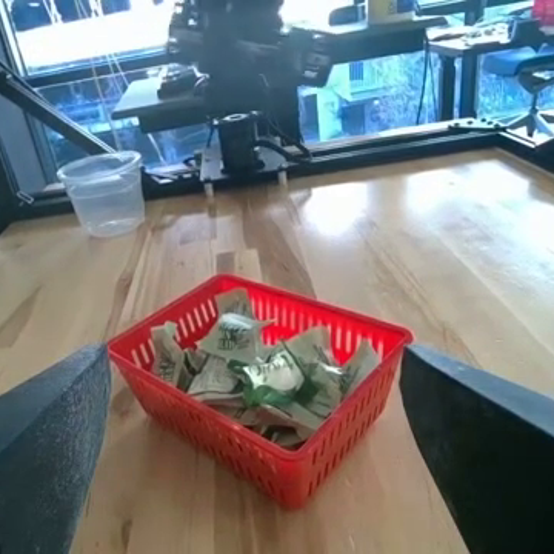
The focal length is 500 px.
Prompt: Is the red basket at pixel (287, 471) within 5 centimetres of the gripper's line of approach?
Response: no

Prompt: if the hand moves 7 centimetres straight ahead, does it still fall short of the red basket at pixel (287, 471)
Response: yes

